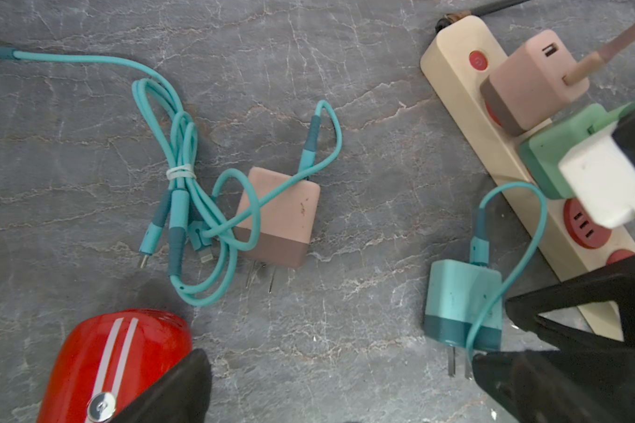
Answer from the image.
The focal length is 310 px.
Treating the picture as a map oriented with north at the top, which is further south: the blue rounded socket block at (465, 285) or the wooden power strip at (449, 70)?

the blue rounded socket block

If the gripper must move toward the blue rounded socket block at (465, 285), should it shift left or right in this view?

right

